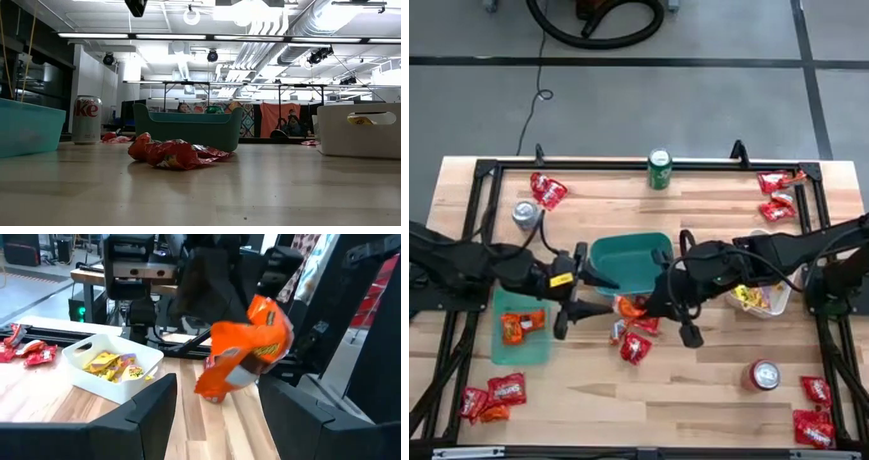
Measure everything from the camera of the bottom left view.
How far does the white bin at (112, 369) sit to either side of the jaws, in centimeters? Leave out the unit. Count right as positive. -23
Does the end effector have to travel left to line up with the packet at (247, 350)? No.
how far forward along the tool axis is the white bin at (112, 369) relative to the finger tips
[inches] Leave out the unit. 14
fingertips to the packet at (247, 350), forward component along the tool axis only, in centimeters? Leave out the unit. 1
